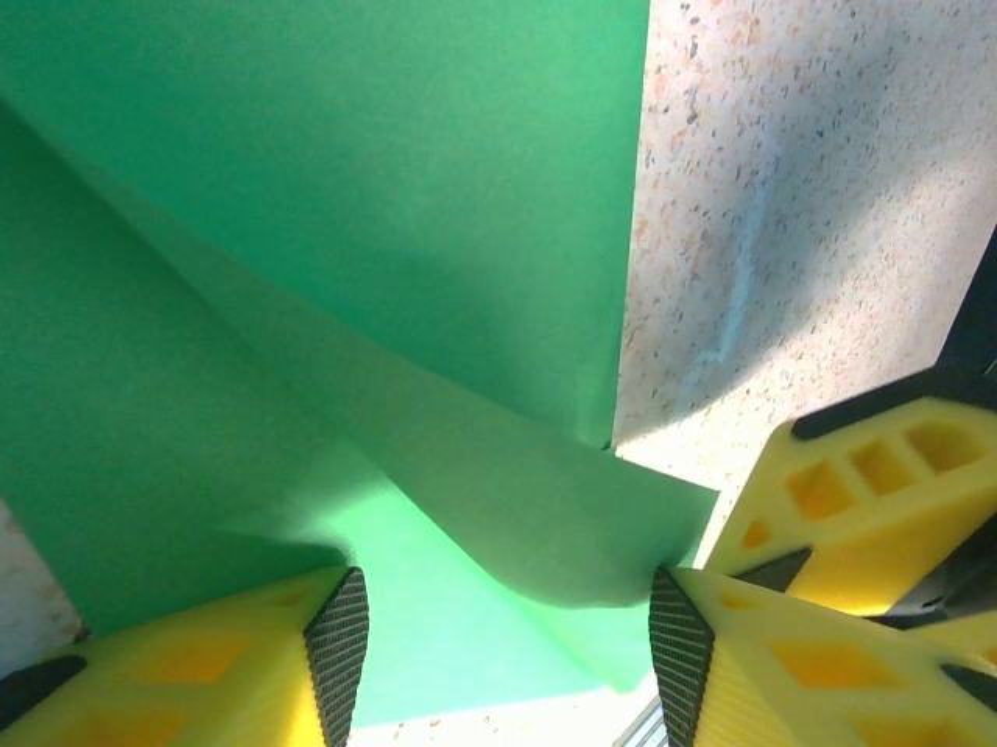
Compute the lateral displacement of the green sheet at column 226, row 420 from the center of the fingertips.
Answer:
left: 32 mm
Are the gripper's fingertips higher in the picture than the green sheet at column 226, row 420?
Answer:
no
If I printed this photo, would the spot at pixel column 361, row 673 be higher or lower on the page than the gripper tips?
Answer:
lower
